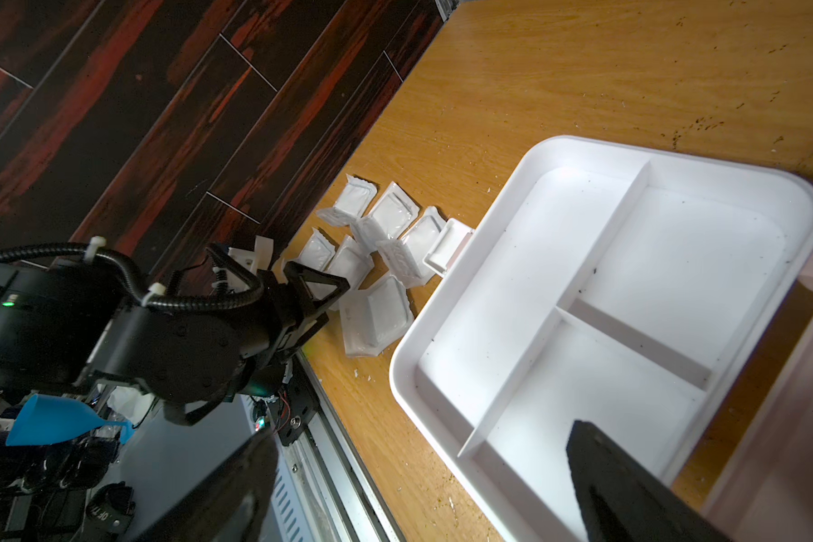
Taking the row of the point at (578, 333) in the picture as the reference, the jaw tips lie below it.
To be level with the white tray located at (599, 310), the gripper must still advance 9.4 centimeters.
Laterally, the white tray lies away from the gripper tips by 10.9 centimeters to the right.
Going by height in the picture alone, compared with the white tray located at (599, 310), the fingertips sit lower.
